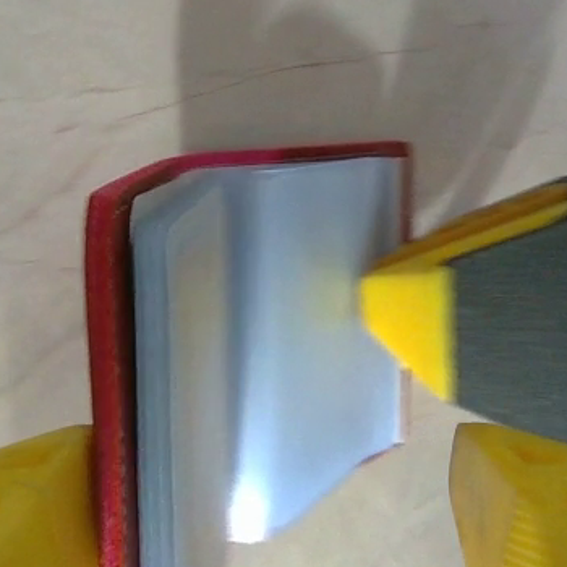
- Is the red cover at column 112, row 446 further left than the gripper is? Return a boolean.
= True
